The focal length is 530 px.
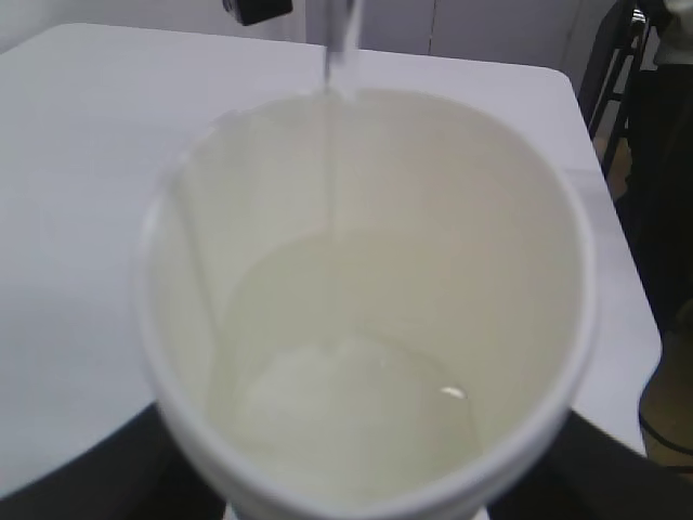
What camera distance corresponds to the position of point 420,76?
54.9 cm

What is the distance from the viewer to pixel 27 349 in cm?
26.6

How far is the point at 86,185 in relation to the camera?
1.237 ft

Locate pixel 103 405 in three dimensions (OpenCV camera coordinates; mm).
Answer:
(-110, 74, 242)

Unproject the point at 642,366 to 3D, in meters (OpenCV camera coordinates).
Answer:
(0.146, 0.061, 0.266)

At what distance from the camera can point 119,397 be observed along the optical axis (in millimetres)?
246

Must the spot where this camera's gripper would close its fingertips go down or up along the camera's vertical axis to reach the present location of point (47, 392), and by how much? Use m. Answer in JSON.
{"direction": "down", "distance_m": 0.037}

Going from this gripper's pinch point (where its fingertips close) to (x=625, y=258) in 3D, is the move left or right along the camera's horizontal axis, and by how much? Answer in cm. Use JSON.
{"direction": "right", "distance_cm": 16.9}

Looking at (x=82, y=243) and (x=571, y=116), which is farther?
(x=571, y=116)

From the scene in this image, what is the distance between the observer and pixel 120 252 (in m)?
0.32

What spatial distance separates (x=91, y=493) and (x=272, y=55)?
0.57 m

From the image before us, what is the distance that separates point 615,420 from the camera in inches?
9.53

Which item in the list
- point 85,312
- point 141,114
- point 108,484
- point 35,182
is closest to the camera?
point 108,484

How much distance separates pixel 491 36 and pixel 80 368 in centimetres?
145.4

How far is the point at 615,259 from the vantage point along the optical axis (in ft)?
1.08

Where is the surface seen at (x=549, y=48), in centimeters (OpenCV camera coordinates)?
(54.5, -52.2, 144.4)

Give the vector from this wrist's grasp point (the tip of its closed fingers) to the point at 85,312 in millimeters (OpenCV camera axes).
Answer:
(-142, 6, 165)

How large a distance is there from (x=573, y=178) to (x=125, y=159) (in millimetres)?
338

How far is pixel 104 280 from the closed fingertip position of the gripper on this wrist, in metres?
0.23

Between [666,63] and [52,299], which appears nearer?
[52,299]

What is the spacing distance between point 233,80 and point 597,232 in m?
0.36

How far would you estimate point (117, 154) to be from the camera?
1.353ft

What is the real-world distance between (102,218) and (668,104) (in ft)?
3.13

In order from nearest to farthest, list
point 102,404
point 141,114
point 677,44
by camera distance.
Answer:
point 102,404
point 141,114
point 677,44

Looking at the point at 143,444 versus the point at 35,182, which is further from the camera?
the point at 35,182

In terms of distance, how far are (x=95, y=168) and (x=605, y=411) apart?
0.36 m

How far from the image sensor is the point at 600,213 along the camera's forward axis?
1.200 ft
